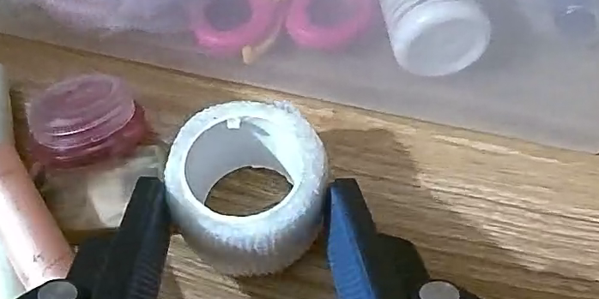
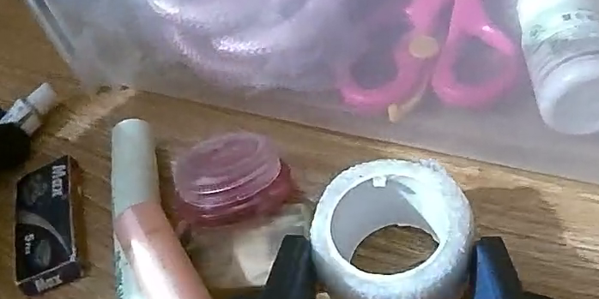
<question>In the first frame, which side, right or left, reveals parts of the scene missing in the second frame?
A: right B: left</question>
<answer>A</answer>
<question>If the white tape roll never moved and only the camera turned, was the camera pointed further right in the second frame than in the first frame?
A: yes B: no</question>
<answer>B</answer>
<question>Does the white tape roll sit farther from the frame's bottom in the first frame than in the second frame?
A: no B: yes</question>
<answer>B</answer>
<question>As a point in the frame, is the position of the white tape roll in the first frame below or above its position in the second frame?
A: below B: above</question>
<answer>B</answer>
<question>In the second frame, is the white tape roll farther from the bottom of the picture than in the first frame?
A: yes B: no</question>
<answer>B</answer>
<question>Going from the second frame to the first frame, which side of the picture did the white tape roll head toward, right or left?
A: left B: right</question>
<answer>A</answer>
